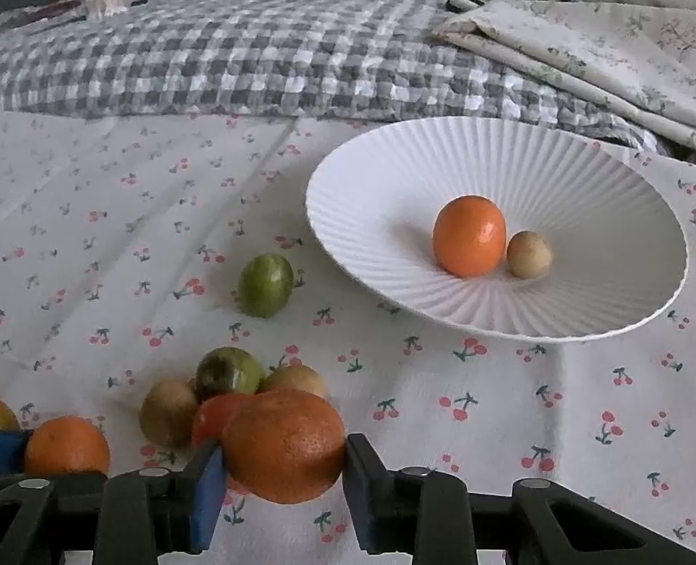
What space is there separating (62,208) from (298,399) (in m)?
0.334

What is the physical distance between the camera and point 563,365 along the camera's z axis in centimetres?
25.0

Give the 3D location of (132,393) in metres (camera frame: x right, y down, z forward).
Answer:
(-0.102, 0.052, 0.242)

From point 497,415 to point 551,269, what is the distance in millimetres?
105

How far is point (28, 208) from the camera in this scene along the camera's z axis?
385 mm

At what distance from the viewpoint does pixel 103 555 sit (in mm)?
62

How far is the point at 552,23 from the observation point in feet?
1.741

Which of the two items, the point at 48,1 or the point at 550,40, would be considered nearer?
the point at 550,40

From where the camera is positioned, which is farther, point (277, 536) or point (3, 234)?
point (3, 234)

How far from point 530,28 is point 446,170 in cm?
24.8

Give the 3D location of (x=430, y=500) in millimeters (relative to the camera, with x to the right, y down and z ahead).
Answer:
(14, 36, 85)

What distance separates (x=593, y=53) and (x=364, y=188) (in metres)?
0.316

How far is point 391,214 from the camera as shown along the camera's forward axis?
0.321 metres

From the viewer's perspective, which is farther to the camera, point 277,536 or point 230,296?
point 230,296

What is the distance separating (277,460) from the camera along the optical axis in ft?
0.407

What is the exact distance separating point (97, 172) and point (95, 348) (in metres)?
0.219

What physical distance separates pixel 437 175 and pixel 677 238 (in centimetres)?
15.8

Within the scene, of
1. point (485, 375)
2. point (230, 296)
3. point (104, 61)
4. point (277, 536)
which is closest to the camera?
point (277, 536)

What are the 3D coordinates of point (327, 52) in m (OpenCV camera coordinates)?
(-0.015, -0.212, 0.474)

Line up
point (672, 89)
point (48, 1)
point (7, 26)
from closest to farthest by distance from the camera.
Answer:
point (672, 89)
point (7, 26)
point (48, 1)

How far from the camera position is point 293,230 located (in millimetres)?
342

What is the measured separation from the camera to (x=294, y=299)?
11.56 inches

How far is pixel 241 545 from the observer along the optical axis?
18.5 cm
